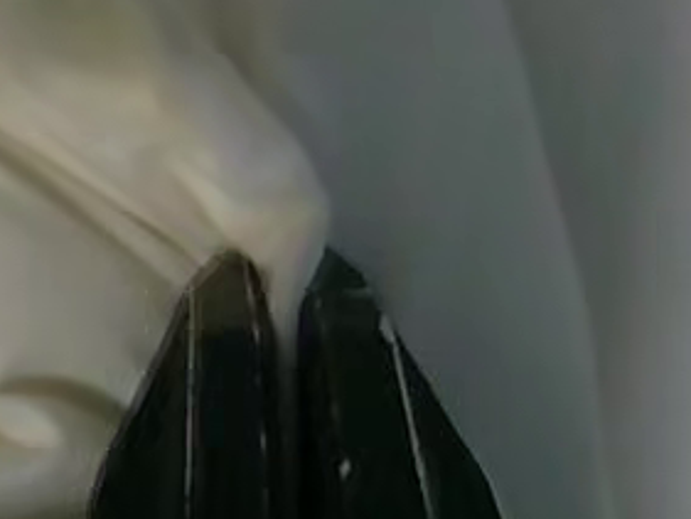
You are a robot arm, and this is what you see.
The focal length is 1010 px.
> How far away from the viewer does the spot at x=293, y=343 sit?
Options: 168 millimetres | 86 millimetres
86 millimetres
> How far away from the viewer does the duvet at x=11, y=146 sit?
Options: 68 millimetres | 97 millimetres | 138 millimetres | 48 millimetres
97 millimetres
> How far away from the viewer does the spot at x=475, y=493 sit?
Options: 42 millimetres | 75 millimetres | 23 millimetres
75 millimetres
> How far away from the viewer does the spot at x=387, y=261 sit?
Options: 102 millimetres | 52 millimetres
102 millimetres
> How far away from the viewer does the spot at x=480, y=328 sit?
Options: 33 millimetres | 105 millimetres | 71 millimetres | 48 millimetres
105 millimetres
